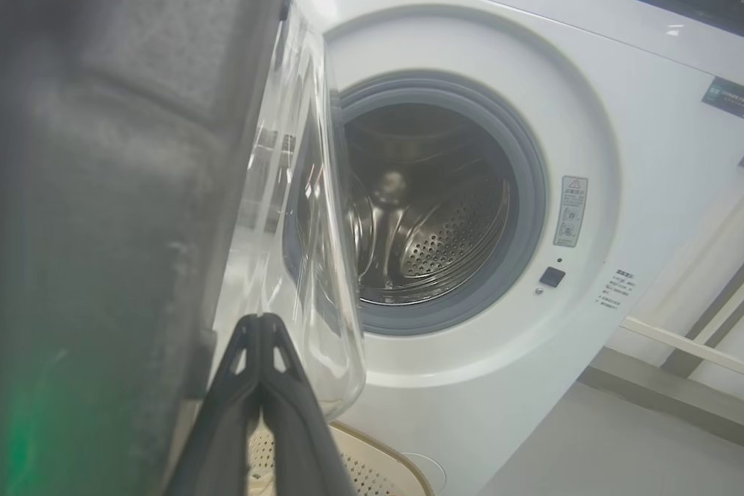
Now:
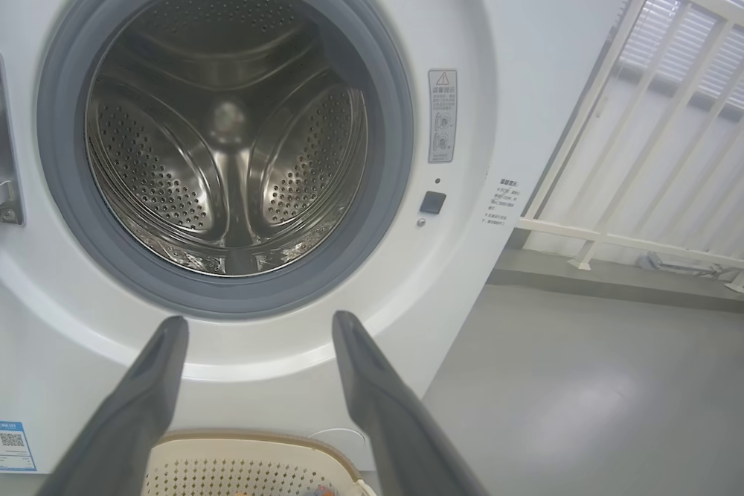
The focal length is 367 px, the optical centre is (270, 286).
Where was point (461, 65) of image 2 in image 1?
[592, 176]
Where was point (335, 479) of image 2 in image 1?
[408, 493]
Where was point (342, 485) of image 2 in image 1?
out of view
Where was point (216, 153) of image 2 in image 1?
[375, 209]
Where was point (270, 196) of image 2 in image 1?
[411, 252]
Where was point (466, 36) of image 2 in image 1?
[598, 156]
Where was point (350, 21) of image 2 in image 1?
[504, 135]
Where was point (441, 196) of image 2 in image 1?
[561, 273]
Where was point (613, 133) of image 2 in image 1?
out of view
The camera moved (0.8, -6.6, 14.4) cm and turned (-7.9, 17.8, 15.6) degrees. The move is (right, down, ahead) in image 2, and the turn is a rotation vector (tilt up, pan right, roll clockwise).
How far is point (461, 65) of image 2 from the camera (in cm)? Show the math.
Match in image 1: (592, 176)
Lens distortion: too large to triangulate
Depth ≈ 30.9 cm
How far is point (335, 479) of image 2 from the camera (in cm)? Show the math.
Match in image 1: (408, 493)
Lens distortion: small
Without the rotation = (408, 493) rotated by (7.9, -17.8, -15.6) degrees = (322, 394)
Disparity in y = 394 - 479 = -85 px
Pixels from centre = 394 - 286 = 108 px
Depth = (focal length * move down - pixels from centre * move ahead) / disparity = (367 * (-6.6) - 108 * 14.4) / (-85) = (-2422.2 - 1555.2) / (-85) = -3977.4 / (-85) = 46.8 cm
